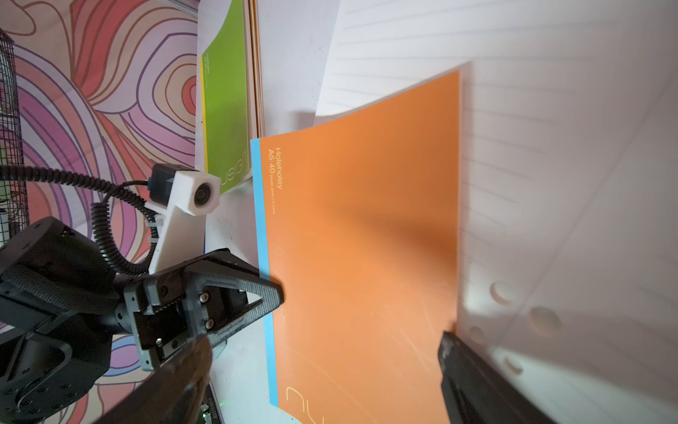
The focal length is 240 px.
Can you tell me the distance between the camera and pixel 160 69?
551 mm

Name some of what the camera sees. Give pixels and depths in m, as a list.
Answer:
- cover [359,239]: 0.134 m

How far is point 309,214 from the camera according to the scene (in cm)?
16.8

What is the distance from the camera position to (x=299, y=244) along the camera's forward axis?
0.579ft

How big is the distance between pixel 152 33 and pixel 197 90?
148 mm

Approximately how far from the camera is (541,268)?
0.079 m

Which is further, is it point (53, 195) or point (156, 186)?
point (53, 195)

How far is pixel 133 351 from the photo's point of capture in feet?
1.975

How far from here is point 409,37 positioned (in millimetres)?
115

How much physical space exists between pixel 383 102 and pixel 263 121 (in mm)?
168

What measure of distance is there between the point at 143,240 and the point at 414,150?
26.99 inches

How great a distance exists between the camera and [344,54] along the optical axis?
15.2cm

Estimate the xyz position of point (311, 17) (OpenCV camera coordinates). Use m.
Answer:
(-0.014, -0.142, 0.186)

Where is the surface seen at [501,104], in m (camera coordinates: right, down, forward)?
(0.063, -0.037, 0.086)

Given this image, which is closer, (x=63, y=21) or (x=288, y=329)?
(x=288, y=329)

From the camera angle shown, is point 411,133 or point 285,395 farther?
point 285,395

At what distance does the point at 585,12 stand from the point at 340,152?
10.4 centimetres

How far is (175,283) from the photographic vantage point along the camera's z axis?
19.3cm
